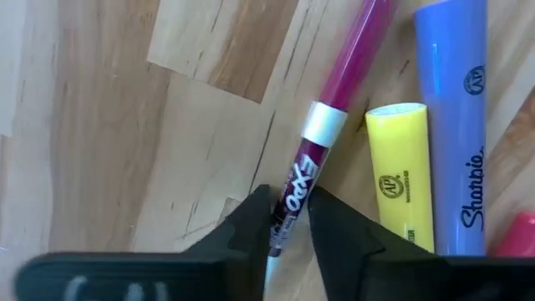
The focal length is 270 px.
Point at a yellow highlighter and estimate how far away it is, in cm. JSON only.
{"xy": [396, 121], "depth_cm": 7.5}
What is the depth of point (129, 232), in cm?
11.2
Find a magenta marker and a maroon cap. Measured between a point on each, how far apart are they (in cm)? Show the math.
Magenta marker: pixel (328, 114), depth ~ 8.1 cm
Maroon cap: pixel (517, 247), depth ~ 9.7 cm
Difference in the image plane ~ 8.5 cm
Depth difference = 9.7 - 8.1 = 1.6 cm
Total distance = sqrt(difference in the image plane**2 + depth difference**2) = sqrt(8.5**2 + 1.6**2) = 8.6 cm
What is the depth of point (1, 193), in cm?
11.0
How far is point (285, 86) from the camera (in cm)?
9.1
